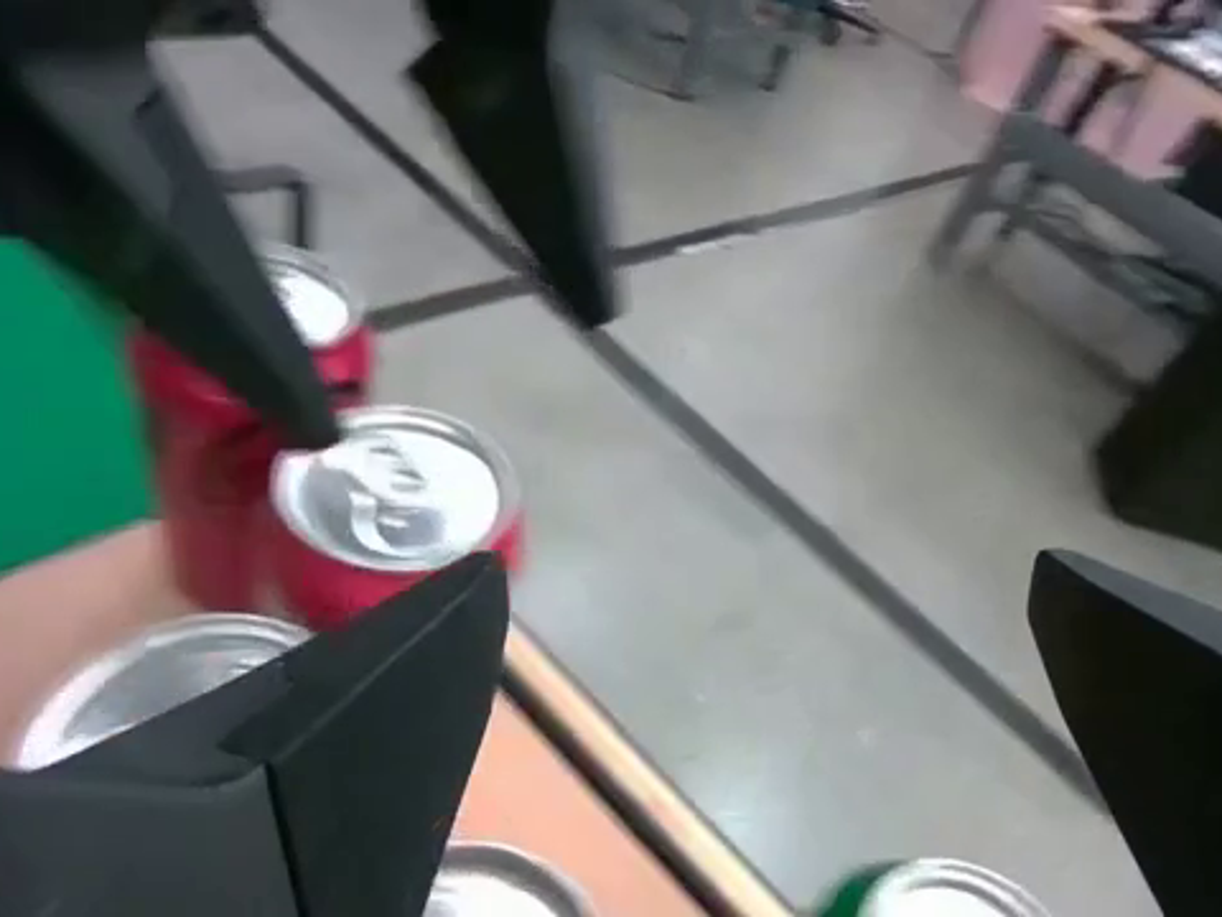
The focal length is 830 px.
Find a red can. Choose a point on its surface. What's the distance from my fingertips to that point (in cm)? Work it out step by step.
Where the fingertips would meet: at (791, 594), depth ≈ 10.9 cm
Red can: at (395, 500), depth ≈ 20.1 cm
Ahead = object depth − fingertip depth = 20.1 − 10.9 = 9.2 cm
Right of the fingertips ≈ -8.7 cm
Down from the fingertips ≈ -0.7 cm
Total distance = √(ahead² + right² + down²) = √(9.2² + (-8.7)² + (-0.7)²) = 12.7 cm
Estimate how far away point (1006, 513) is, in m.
1.956
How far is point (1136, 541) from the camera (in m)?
2.040
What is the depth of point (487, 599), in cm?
9.6
